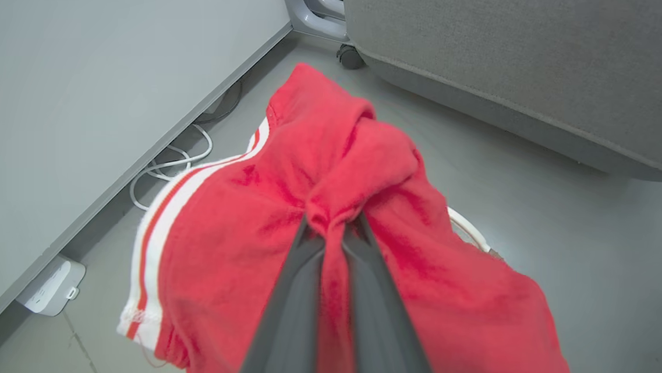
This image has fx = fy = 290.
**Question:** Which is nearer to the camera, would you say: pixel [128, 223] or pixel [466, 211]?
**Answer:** pixel [466, 211]

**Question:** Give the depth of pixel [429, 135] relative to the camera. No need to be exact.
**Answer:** approximately 53 centimetres

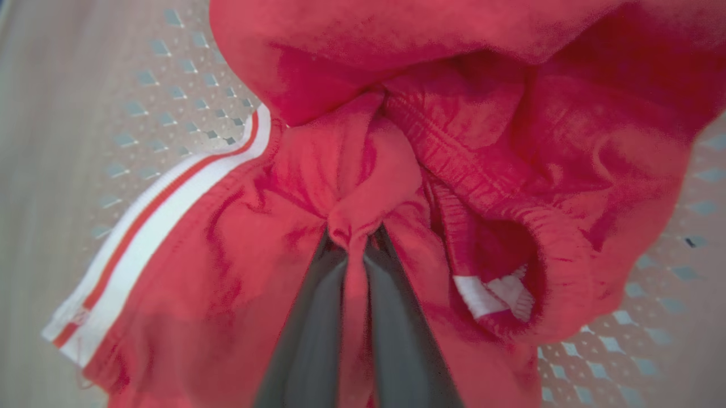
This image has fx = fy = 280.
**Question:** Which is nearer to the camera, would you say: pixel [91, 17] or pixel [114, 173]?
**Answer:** pixel [91, 17]

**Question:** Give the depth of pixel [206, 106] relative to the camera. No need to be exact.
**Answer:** approximately 14 centimetres

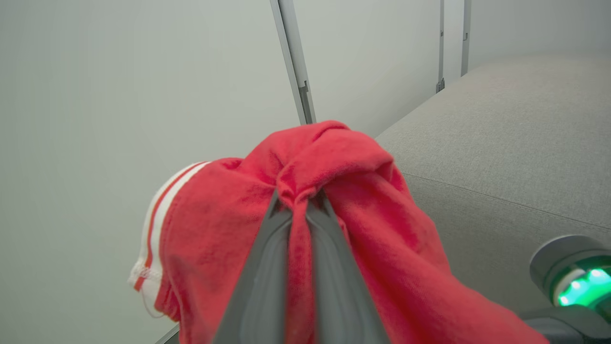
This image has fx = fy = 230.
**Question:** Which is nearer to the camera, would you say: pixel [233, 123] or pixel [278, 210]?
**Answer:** pixel [278, 210]

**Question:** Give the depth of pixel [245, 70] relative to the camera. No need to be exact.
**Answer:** approximately 58 centimetres

